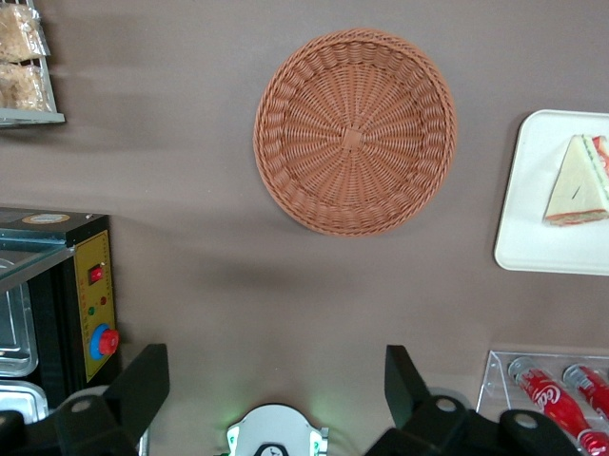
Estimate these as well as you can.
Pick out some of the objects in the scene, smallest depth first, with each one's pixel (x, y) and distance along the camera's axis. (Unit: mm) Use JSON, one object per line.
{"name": "packaged bread", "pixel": [21, 86], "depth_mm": 526}
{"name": "black and yellow machine", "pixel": [59, 334], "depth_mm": 536}
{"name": "gray rack", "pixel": [47, 119], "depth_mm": 544}
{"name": "sandwich", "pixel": [579, 195], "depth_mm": 549}
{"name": "round wicker basket", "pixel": [355, 132], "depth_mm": 569}
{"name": "clear plastic tray", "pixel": [27, 398], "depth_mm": 578}
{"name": "clear plastic tray", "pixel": [18, 351], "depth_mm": 578}
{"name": "red soda bottle", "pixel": [553, 400], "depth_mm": 583}
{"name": "white rectangular plate", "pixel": [524, 241], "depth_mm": 631}
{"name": "clear plastic tray", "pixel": [499, 393], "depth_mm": 709}

